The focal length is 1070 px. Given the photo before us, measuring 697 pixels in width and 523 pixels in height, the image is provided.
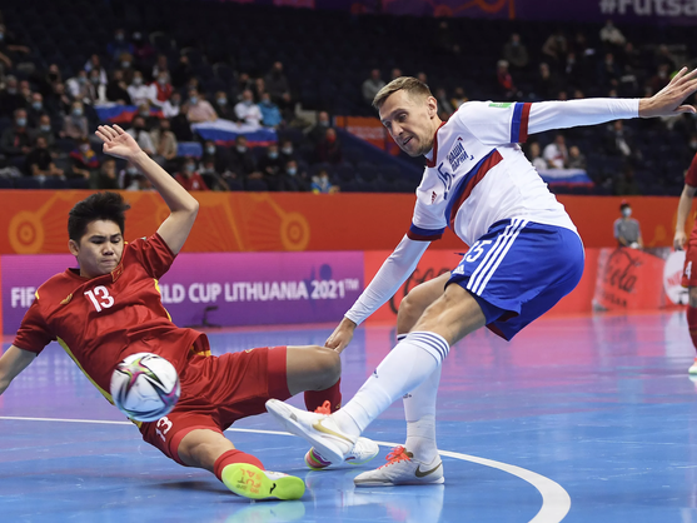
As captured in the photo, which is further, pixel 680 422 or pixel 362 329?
pixel 362 329

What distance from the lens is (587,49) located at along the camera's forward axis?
99.2 ft

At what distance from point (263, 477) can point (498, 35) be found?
89.4ft

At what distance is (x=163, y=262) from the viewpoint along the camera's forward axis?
216 inches

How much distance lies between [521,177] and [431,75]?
22.8m

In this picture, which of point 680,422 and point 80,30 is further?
point 80,30

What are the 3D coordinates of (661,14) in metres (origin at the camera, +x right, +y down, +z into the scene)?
(9.51, -7.52, 32.92)

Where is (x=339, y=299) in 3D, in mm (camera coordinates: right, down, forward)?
(-155, 674, 18893)

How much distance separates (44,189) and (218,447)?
12977 mm

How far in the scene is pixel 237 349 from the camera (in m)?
12.4

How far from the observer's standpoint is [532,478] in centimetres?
510

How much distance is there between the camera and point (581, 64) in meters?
28.6

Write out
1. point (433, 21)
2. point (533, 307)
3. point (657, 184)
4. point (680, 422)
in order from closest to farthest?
point (533, 307)
point (680, 422)
point (657, 184)
point (433, 21)

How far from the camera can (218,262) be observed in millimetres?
17643

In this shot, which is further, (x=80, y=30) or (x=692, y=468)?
(x=80, y=30)

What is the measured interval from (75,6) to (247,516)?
2060 cm

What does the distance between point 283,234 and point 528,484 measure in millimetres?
14391

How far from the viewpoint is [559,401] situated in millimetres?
8232

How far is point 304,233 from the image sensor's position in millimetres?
19377

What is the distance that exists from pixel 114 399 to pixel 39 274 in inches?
476

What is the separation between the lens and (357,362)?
37.2ft

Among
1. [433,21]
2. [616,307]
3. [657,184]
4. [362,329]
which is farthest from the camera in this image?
[433,21]

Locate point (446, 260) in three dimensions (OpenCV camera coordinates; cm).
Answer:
(179, -1, 1971)
